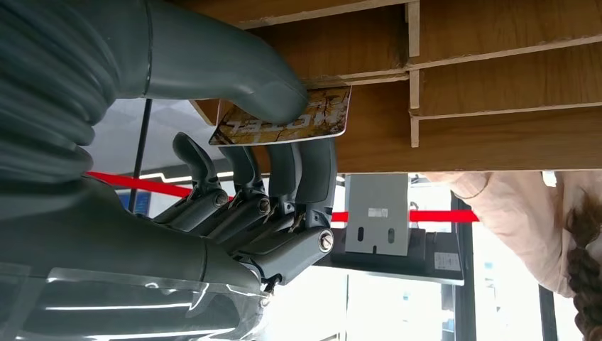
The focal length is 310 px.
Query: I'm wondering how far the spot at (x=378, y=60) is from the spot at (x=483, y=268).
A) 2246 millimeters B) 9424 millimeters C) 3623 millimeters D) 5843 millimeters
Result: C
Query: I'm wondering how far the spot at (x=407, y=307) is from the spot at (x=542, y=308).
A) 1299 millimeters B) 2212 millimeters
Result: A
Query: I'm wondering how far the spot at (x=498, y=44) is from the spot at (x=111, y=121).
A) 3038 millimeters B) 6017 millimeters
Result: A
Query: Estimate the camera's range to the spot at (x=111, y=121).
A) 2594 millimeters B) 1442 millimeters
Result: A
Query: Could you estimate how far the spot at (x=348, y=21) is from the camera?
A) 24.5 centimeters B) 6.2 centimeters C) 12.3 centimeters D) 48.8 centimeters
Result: C
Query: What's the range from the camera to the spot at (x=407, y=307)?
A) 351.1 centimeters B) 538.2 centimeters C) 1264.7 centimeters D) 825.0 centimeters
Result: A
